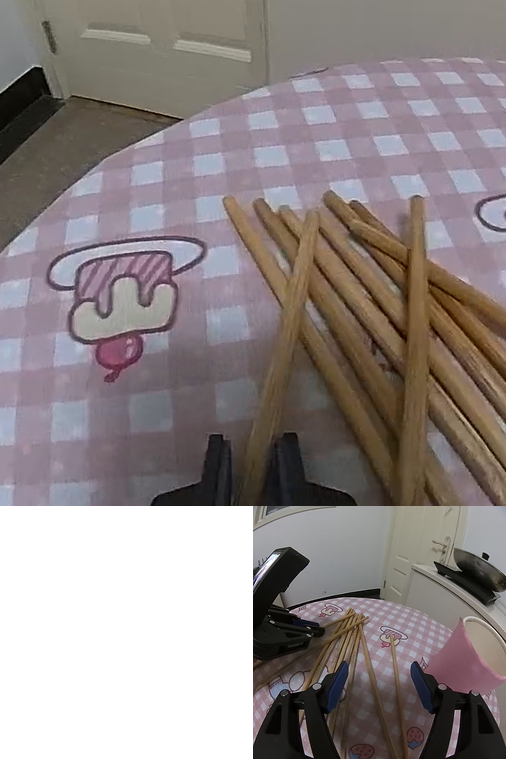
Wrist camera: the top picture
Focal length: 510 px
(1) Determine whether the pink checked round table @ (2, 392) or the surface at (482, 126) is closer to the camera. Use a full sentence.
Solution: Weighing the pink checked round table @ (2, 392) against the surface at (482, 126) for camera distance, the nearer is the pink checked round table @ (2, 392).
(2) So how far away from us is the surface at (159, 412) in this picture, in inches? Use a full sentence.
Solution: The surface at (159, 412) appears at a camera distance of 5.2 inches.
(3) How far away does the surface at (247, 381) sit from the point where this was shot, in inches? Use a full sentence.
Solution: Relative to the camera, the surface at (247, 381) sits at a depth of 5.4 inches.
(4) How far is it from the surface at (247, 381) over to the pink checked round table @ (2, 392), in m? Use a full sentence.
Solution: The real-world distance between the surface at (247, 381) and the pink checked round table @ (2, 392) is approximately 0.075 meters.
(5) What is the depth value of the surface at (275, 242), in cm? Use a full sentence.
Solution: The surface at (275, 242) sits 16.8 centimeters from the camera.
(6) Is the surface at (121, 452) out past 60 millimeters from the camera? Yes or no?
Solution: Yes
